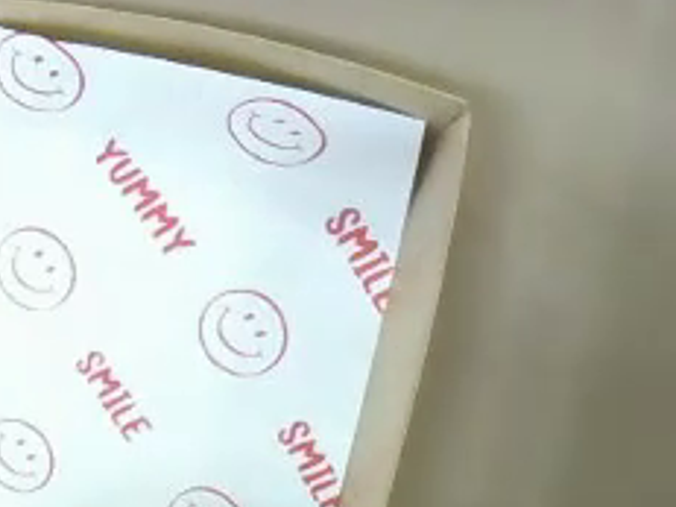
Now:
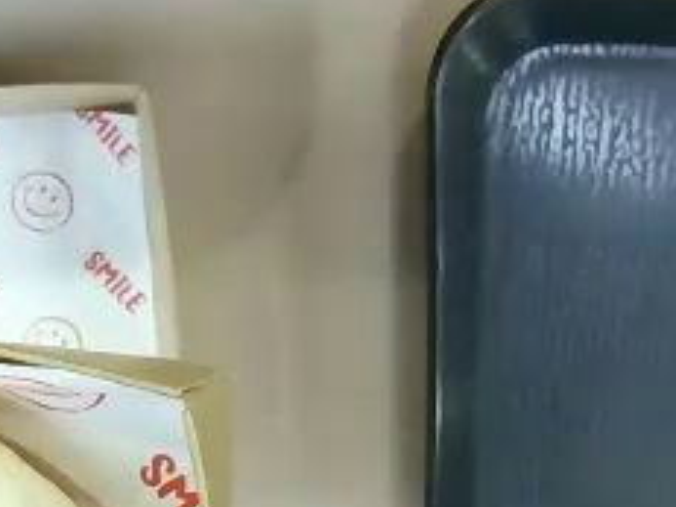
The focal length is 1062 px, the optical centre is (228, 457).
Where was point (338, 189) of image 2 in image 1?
out of view
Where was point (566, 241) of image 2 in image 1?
out of view
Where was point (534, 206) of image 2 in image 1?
out of view
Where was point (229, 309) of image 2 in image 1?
out of view
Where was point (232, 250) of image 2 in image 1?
out of view
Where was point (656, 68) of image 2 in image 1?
out of view
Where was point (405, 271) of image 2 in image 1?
out of view
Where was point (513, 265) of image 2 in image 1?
out of view
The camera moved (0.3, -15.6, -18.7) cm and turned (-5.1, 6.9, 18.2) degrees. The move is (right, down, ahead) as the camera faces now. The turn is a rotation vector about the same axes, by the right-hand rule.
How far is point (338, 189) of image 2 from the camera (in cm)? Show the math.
In image 1: out of view, so can't triangulate
Depth ≈ 28.2 cm
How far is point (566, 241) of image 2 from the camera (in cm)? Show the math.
In image 1: out of view, so can't triangulate
Depth ≈ 28.2 cm
